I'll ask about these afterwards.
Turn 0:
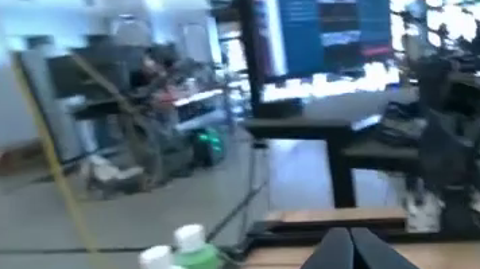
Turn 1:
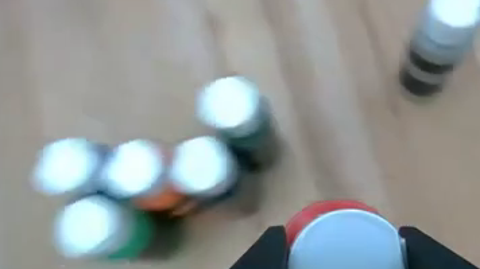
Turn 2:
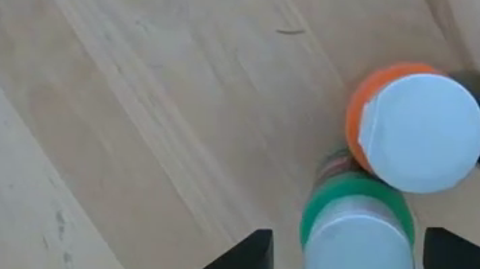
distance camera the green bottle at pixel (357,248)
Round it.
0.1 metres

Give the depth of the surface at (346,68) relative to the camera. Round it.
0.2 metres

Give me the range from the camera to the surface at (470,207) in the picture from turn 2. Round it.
0.2 metres

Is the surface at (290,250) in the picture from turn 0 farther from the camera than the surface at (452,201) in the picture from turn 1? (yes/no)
yes

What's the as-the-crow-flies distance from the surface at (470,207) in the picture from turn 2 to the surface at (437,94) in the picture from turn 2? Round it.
0.1 metres

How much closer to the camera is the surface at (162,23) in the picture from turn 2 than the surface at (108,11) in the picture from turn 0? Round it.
4.9 metres

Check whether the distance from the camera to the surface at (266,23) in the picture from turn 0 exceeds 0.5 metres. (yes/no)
yes

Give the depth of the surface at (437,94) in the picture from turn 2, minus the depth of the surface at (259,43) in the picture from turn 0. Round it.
-1.2 metres

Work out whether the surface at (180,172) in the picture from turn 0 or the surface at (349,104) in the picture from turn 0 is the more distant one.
the surface at (180,172) in the picture from turn 0

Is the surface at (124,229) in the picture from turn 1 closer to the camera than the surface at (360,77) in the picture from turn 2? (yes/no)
no

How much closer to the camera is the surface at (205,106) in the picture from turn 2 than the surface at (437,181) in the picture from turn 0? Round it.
0.5 metres

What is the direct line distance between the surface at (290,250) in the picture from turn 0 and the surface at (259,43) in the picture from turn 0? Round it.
0.7 metres

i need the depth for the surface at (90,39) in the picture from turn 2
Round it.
0.2 metres

